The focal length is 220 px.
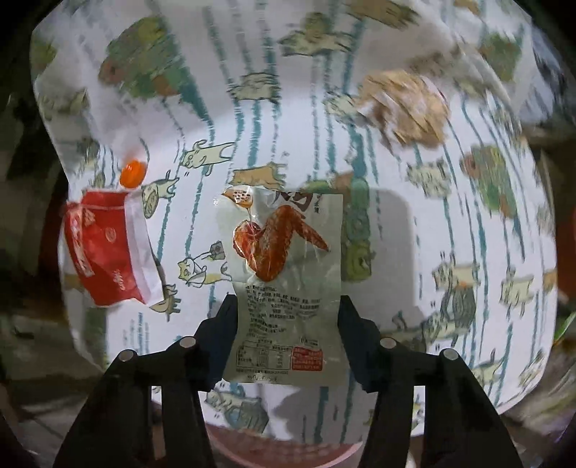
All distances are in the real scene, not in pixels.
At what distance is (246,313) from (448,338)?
0.437 feet

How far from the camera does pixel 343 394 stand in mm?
114

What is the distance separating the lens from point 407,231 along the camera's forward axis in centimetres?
13.4

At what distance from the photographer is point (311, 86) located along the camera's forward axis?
151 millimetres

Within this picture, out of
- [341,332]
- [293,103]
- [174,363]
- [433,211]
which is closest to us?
[174,363]

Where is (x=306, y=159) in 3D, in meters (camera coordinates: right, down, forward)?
(0.014, -0.062, 0.159)

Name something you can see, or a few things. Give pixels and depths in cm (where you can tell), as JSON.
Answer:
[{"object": "clear chicken-wing wrapper", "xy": [284, 273]}, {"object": "crumpled brown tissue", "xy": [403, 104], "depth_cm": 12.3}, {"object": "red wrapper", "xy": [108, 252]}]

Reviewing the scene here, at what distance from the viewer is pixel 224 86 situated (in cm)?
14.0

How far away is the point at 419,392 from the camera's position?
0.104 metres

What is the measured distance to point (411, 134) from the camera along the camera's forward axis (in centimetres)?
14.0

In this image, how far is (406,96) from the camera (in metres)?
0.117

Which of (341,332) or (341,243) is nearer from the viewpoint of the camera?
(341,332)

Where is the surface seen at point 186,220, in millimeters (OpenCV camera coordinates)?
(-81, -18, 164)

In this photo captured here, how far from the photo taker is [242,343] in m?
0.106

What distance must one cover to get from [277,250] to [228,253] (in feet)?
0.086

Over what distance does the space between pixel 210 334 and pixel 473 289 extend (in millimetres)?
168

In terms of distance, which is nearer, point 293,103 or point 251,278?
point 251,278

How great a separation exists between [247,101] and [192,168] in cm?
7.6
